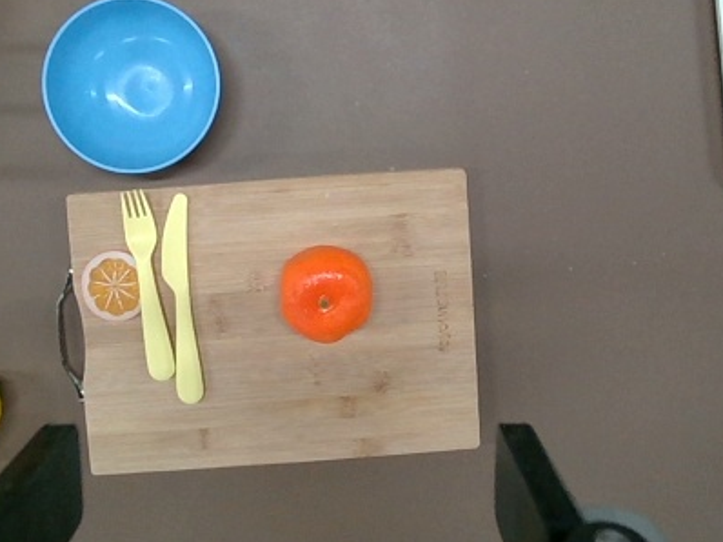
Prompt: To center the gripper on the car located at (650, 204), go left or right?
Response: Car not found

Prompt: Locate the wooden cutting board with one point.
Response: (384, 402)

